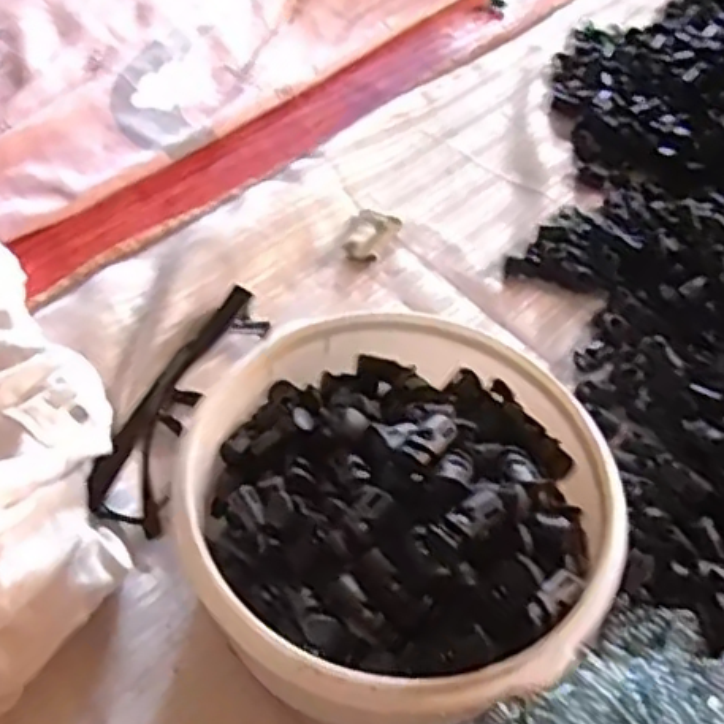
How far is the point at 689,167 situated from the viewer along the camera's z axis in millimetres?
563

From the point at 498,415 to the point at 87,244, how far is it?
0.269 meters

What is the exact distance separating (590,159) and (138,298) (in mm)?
306

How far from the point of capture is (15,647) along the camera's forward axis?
326mm

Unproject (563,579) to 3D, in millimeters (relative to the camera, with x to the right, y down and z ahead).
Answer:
(68, 73, 310)

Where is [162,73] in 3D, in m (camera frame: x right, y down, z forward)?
(-0.141, -0.204, 0.622)

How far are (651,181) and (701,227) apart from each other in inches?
2.72

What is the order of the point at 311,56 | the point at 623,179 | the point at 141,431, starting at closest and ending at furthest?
the point at 141,431 < the point at 623,179 < the point at 311,56

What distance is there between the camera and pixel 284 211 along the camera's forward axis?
504 millimetres

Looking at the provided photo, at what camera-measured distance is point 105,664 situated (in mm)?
353

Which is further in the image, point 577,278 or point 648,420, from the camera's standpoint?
point 577,278

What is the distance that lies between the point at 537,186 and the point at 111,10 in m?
0.356

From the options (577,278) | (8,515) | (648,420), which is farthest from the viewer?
(577,278)

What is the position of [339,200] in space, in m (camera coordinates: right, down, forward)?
(-0.013, -0.097, 0.533)

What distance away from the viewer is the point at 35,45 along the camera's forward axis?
24.87 inches

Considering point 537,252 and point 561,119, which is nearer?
point 537,252

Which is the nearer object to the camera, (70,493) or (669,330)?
(70,493)

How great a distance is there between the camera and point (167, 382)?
0.413m

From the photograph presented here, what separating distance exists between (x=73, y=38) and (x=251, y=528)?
46.5cm

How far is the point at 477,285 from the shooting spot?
0.508m

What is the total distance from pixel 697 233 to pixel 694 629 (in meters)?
0.234

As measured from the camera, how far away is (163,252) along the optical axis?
490 mm

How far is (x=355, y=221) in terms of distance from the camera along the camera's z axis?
530 mm
